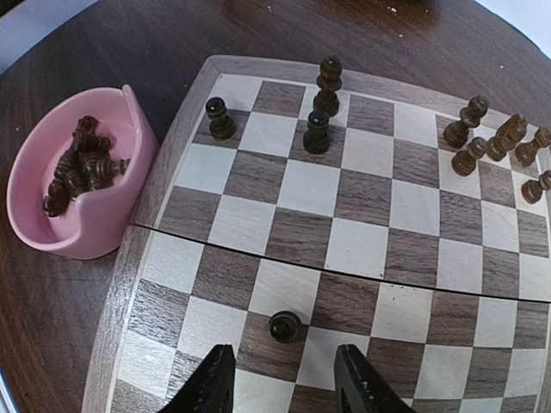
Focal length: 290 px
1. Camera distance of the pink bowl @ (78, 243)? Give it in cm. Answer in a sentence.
Looking through the camera, the pink bowl @ (78, 243) is about 14.1 centimeters away.
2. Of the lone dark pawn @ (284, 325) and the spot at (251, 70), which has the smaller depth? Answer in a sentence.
Of the two, the lone dark pawn @ (284, 325) and the spot at (251, 70), the one nearest the camera is the lone dark pawn @ (284, 325).
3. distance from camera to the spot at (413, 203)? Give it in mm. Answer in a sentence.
The spot at (413, 203) has a depth from the camera of 152 millimeters.
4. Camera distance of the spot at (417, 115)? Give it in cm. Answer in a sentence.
The distance between the lens and the spot at (417, 115) is 17.6 centimeters.
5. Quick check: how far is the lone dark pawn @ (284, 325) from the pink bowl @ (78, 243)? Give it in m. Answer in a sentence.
A string stretched from the lone dark pawn @ (284, 325) to the pink bowl @ (78, 243) would measure 0.124 meters.
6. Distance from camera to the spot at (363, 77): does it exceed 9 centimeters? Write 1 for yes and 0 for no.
1
